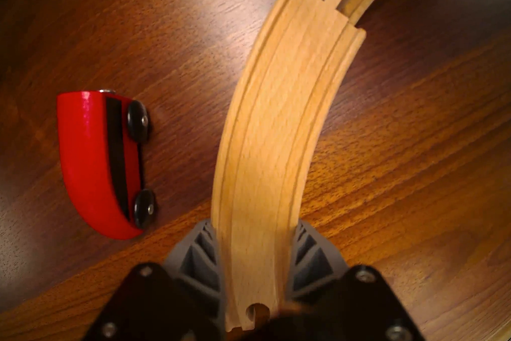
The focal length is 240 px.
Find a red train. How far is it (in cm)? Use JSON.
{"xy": [91, 163], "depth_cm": 8.8}
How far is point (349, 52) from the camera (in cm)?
10.1
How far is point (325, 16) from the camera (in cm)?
9.9
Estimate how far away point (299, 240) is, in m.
0.102
